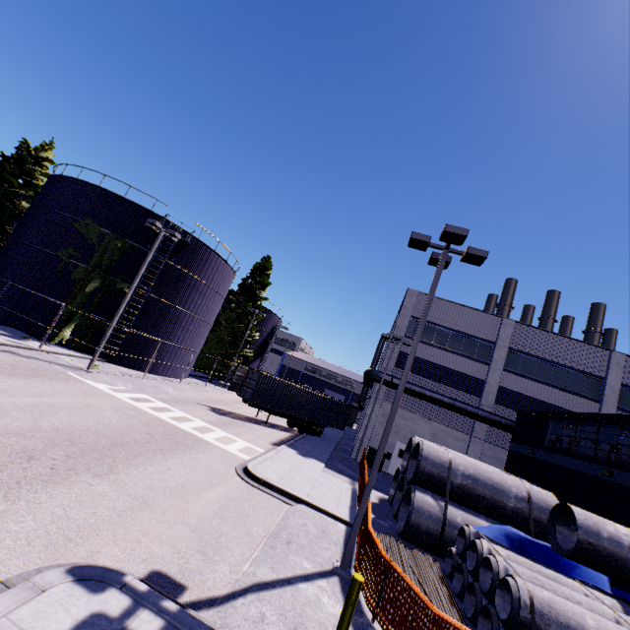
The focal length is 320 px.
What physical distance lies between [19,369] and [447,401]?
25915mm

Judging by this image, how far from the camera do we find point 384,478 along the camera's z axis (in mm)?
22312

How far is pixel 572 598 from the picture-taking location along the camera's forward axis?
7719mm

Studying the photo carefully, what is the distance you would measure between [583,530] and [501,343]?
71.0 ft

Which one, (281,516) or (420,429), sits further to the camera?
(420,429)

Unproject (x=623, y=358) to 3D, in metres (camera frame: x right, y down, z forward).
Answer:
(23.70, 3.36, 24.19)

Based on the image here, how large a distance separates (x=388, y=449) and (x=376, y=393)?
14.4 feet

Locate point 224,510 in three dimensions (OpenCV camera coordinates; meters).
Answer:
(-2.68, 5.82, 9.38)

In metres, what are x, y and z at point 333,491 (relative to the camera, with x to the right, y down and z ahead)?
(0.83, 8.04, 14.33)

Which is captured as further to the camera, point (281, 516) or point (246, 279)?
point (246, 279)

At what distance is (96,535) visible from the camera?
6387 mm

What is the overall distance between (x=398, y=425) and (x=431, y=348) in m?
6.92

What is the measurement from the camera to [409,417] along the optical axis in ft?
83.3

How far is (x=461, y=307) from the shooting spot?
89.0 ft

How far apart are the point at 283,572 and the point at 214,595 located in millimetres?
1915

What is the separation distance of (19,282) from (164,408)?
15.8 meters

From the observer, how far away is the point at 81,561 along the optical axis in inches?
221

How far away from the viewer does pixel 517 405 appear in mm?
24547

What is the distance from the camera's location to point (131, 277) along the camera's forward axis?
24797 millimetres

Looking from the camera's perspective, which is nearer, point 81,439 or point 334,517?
point 81,439

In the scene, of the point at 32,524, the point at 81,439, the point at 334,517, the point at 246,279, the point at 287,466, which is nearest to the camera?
the point at 32,524

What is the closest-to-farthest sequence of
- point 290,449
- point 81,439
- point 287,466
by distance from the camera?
point 81,439 → point 287,466 → point 290,449

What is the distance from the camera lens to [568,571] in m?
9.20
